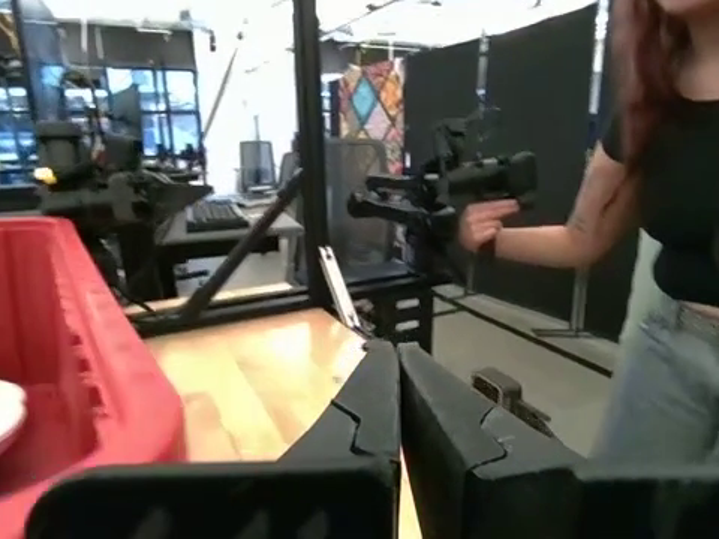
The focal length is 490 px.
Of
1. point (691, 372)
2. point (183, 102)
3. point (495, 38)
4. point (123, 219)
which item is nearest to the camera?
point (123, 219)

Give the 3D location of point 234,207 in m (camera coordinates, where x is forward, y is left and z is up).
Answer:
(1.429, 0.371, 0.183)

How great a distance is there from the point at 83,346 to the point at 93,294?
0.06m

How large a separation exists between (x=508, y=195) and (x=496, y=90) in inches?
91.94

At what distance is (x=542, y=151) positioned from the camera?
9.112ft

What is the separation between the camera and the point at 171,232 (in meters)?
1.19

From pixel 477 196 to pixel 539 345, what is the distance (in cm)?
198.3

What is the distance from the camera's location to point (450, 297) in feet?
11.48

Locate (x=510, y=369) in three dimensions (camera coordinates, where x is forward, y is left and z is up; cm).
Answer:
(243.1, -75.3, -50.1)

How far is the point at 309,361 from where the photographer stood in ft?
2.10

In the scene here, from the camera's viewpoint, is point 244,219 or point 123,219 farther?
point 244,219

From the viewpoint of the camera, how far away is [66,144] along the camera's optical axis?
0.61 meters

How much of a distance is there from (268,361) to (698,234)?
61.7 cm

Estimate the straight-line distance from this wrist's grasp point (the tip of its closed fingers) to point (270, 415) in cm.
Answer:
44.0

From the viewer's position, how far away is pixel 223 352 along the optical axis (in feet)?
2.20

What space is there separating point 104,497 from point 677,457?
0.96 metres

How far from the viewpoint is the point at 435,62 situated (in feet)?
11.12

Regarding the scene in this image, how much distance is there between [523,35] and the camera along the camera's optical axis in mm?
2761

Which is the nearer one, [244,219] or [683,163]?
[683,163]

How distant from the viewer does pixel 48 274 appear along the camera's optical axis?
532 mm

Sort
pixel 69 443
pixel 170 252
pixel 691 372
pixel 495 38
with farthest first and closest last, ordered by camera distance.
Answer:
pixel 495 38
pixel 170 252
pixel 691 372
pixel 69 443

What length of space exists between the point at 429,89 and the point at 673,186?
3033 mm

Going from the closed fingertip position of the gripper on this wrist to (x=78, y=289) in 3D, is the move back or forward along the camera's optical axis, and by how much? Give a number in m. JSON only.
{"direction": "forward", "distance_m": 0.161}

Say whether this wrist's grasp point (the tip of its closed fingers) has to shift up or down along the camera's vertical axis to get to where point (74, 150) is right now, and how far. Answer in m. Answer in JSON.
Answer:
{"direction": "up", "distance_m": 0.173}

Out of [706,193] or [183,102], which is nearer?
[706,193]

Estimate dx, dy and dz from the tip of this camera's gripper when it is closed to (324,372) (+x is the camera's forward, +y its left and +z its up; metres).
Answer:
(0.502, 0.053, -0.110)

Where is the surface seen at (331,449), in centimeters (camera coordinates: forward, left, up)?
(6.1, 0.4, -2.3)
